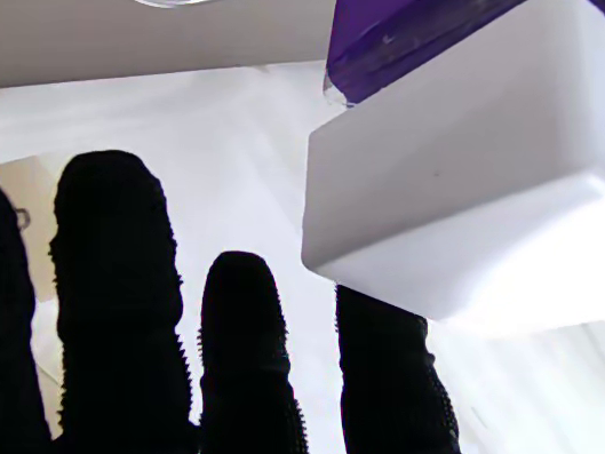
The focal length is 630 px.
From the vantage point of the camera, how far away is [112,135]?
507 millimetres

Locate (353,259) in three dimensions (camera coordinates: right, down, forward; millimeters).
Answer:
(7, 5, 93)

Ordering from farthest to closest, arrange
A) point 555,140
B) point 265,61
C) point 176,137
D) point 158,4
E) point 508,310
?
point 265,61, point 176,137, point 158,4, point 508,310, point 555,140

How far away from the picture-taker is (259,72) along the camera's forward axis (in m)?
0.67

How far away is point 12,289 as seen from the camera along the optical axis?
2.71 inches

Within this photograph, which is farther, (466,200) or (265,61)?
(265,61)

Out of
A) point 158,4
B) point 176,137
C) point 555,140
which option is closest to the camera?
point 555,140

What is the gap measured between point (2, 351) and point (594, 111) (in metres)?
0.08

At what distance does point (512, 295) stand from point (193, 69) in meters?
0.54

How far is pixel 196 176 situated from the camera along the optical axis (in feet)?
1.82

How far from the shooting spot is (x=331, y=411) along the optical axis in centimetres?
54.3

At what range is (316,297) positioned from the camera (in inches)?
22.96

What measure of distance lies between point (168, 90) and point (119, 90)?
0.05m

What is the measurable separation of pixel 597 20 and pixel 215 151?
1.681ft

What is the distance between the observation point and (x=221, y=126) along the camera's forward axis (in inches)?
23.59

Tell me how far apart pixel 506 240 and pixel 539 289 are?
0.064 ft

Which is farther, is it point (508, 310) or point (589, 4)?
point (508, 310)

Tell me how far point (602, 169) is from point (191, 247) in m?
0.46

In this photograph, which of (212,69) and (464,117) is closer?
(464,117)

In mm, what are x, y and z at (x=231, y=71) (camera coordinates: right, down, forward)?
(-74, -161, 641)

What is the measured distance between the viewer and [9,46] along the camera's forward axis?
41.5cm

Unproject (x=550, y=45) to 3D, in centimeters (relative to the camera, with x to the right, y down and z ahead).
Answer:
(3.2, -2.4, 8.5)

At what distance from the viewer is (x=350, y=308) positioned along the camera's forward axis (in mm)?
115
